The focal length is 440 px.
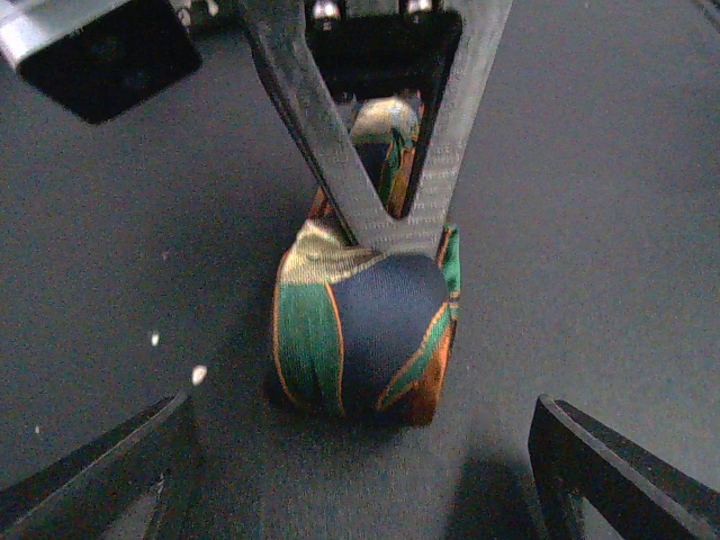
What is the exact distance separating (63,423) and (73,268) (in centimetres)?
5.3

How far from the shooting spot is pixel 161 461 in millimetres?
79

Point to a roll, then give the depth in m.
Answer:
(360, 339), 0.089 m

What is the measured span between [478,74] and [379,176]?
0.038 m

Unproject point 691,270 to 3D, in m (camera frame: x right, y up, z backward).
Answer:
(0.111, 0.001, -0.147)

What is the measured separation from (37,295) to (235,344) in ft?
0.205

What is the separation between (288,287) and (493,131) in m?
0.149

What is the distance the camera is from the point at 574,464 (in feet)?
0.246

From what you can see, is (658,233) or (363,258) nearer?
(363,258)

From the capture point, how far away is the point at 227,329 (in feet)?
0.403

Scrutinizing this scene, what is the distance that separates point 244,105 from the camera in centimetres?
20.9

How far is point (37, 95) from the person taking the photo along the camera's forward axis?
0.207 metres

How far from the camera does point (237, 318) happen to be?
0.412 feet

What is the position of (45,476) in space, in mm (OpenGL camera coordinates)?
(-45, -29, -63)

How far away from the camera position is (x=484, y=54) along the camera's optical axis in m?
0.101

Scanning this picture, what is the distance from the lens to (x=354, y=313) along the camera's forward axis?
0.296ft

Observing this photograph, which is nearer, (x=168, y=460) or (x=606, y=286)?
(x=168, y=460)

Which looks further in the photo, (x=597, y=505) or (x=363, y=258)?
(x=363, y=258)
